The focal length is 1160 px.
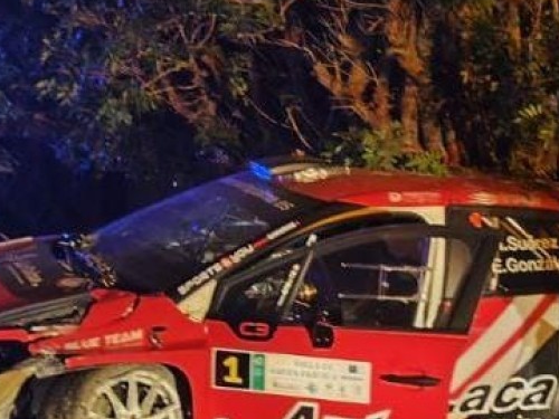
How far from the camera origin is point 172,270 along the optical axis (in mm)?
5432

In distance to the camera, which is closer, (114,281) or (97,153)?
(114,281)

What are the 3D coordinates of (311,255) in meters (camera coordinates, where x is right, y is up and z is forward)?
(0.15, -0.21, 5.33)

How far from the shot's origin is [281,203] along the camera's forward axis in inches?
222

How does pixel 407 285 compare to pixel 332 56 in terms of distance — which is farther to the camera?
pixel 332 56

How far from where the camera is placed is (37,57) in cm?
897

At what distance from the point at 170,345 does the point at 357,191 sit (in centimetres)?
122

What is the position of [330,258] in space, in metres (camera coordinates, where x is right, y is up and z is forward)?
(0.23, -0.23, 5.37)

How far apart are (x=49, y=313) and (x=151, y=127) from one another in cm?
420

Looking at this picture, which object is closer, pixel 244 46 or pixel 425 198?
pixel 425 198

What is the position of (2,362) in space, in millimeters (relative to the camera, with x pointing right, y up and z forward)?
(-1216, -673, 5061)

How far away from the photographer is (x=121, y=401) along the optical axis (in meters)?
5.03

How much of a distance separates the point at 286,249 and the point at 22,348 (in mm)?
1258

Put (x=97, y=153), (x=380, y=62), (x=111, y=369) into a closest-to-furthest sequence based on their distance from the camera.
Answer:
(x=111, y=369), (x=380, y=62), (x=97, y=153)

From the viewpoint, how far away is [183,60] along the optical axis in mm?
7812

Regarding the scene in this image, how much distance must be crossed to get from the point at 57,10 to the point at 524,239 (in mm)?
4009

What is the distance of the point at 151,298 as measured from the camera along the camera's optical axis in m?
5.13

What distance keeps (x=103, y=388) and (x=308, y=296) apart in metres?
1.02

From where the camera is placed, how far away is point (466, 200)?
5.69 m

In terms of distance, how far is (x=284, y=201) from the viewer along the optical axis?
565cm

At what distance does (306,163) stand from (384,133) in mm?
1056

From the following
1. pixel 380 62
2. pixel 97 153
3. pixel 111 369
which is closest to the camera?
pixel 111 369

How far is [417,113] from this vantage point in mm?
7509
